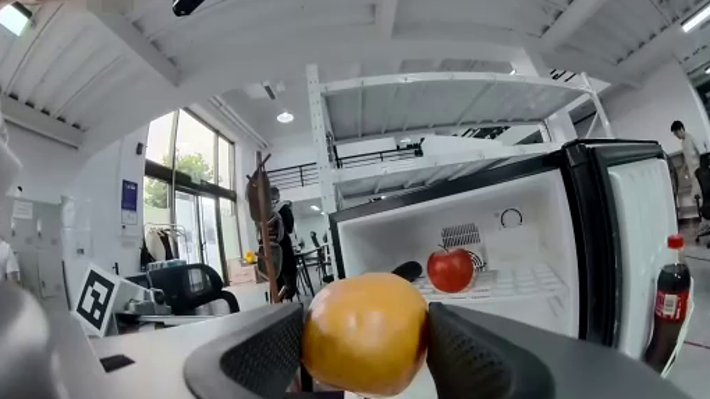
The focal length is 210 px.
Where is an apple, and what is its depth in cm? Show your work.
Pixel: (448, 271)
Opposite edges: (426, 270), (474, 270)
Apparent size = 474 − 426 = 48 px
Real size ≈ 7.9 cm
Depth = focal length × real size ÷ apparent size = 210 × 7.9 ÷ 48 = 34.6 cm
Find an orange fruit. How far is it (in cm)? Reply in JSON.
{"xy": [364, 332], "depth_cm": 8.1}
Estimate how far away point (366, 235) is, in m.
0.47
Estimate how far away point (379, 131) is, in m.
1.44
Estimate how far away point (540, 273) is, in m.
0.29
